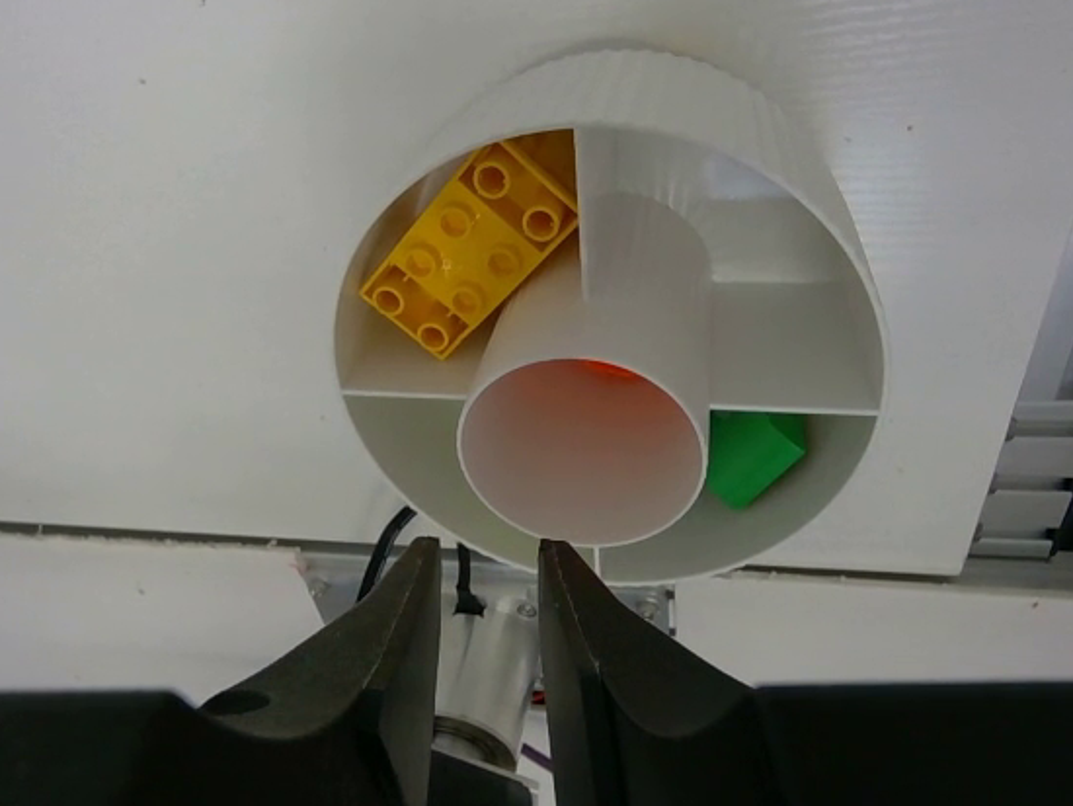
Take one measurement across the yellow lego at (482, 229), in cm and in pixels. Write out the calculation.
Physical size: about 3.1 cm
Endpoints: (443, 190), (527, 274)
Size in the image = sqrt((527 - 443)^2 + (274 - 190)^2) = 119 px
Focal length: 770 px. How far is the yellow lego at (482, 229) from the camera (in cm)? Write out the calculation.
Distance from the camera = focal length * physical size / size in the image = 770 * 3.1 / 119 = 20.1 cm
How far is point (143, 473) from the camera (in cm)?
41.8
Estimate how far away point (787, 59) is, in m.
0.23
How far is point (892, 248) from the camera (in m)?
0.26
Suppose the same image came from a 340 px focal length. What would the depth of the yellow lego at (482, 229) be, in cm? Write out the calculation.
Distance from the camera = focal length * physical size / size in the image = 340 * 3.1 / 119 = 8.9 cm
